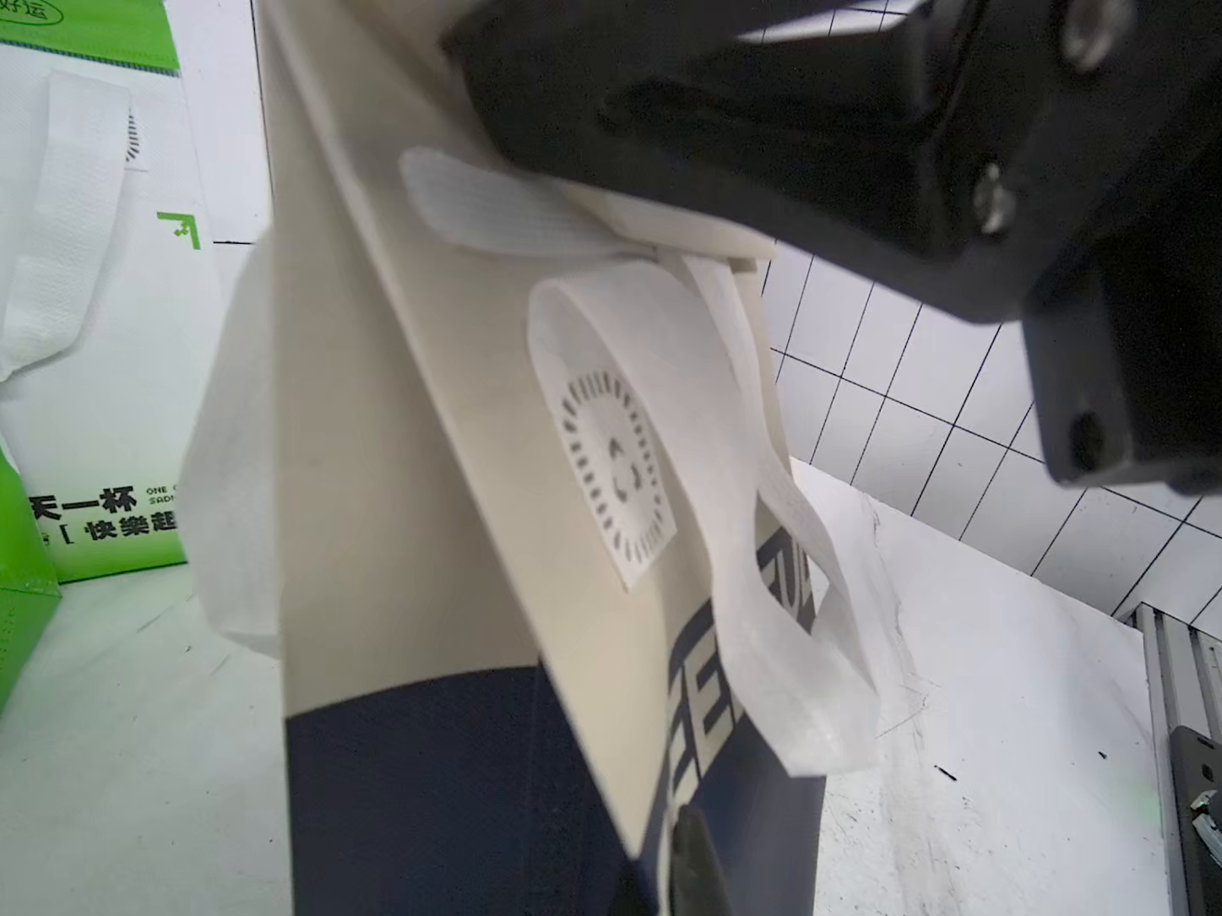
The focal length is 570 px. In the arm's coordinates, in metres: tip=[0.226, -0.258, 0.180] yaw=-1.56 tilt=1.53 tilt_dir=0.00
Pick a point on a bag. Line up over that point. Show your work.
Bag: pixel (18, 156)
Going straight down, the gripper lands at: (652, 830)
Error right in the picture ≈ -0.278 m
Error up in the picture ≈ 0.216 m
Picture right, in the arm's axes = (cos(yaw), sin(yaw)) = (cos(-1.56), sin(-1.56)) = (0.011, -1.000)
Picture up, in the arm's axes = (-sin(yaw), cos(yaw)) = (1.000, 0.011)
Move = error right × picture right + error up × picture up = -0.278 × (0.011, -1.000) + 0.216 × (1.000, 0.011) = (0.213, 0.280) m
New position = tip + move = (0.226, -0.258) + (0.213, 0.280) = (0.439, 0.022) m
Length of the move = √(0.213² + 0.280²) = 0.352 m
Lined up before the move (within 0.02 m)? 0.352 ≥ 0.02, so no
